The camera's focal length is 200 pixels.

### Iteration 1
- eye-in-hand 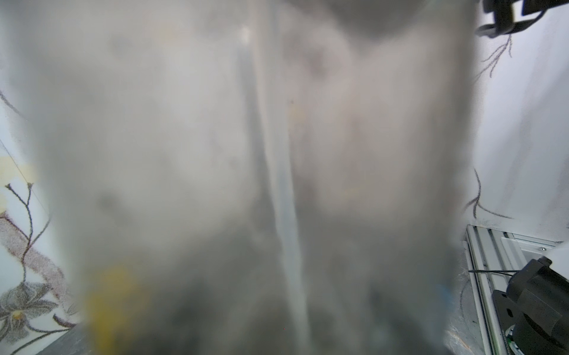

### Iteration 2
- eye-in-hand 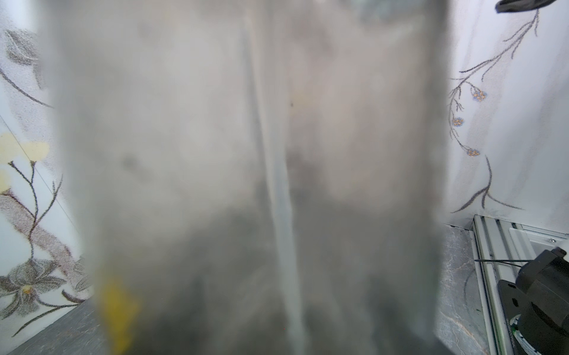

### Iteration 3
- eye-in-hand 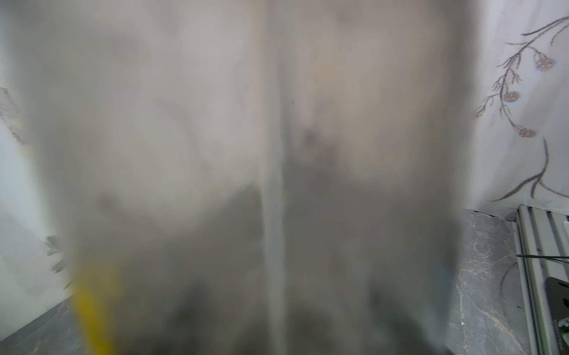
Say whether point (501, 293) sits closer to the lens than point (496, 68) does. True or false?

True.

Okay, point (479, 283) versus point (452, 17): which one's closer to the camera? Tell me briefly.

Looks like point (479, 283).

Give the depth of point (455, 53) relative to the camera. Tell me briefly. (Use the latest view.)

Its depth is about 449 mm.

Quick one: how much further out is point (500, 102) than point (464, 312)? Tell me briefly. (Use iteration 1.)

Depth difference is 79 mm.

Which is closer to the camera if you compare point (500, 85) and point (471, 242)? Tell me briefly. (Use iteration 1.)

I'd say point (500, 85).

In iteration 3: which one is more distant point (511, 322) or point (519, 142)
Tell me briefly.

That's point (519, 142).

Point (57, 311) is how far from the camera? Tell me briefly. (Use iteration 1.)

About 411 mm from the camera.

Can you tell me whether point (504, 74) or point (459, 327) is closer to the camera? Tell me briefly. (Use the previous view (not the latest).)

Point (459, 327), I think.

